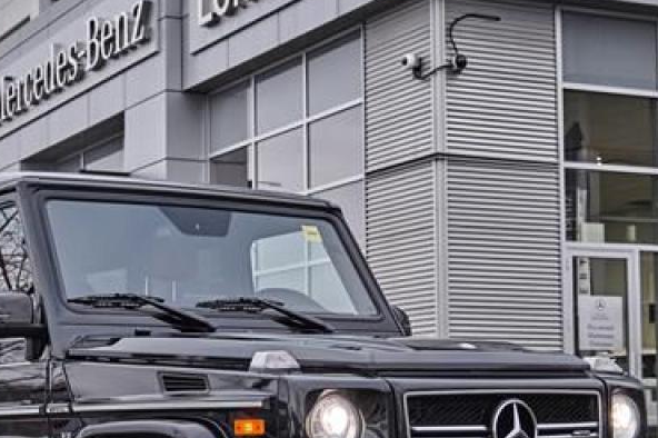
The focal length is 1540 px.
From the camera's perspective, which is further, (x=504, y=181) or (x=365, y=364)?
(x=504, y=181)

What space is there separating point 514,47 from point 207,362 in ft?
48.8

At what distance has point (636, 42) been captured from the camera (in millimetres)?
20637

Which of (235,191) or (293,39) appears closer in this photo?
(235,191)

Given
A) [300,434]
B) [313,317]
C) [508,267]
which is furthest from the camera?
[508,267]

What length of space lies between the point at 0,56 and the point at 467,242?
689 inches

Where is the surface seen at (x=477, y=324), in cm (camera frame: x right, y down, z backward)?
(178, 127, -1876)

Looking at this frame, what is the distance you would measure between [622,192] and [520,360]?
15.5 meters

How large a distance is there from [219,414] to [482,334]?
563 inches

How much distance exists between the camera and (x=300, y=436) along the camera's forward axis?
185 inches

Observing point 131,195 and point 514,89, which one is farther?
point 514,89

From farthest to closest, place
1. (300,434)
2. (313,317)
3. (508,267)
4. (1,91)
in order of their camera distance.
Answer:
1. (1,91)
2. (508,267)
3. (313,317)
4. (300,434)

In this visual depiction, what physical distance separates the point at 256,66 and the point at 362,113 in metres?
2.83

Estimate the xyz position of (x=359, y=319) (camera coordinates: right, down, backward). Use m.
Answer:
(0.13, 0.42, -6.53)

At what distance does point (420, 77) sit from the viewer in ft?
62.9

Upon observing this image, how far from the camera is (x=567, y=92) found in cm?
2005

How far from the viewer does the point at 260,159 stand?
75.0 ft

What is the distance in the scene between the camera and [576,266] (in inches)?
782

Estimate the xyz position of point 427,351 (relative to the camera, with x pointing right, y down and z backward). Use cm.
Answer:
(33, 44, -516)

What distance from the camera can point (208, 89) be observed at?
23.9 m

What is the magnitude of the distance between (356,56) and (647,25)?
380 cm

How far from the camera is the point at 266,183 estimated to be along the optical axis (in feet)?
72.7

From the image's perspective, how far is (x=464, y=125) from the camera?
1902 centimetres
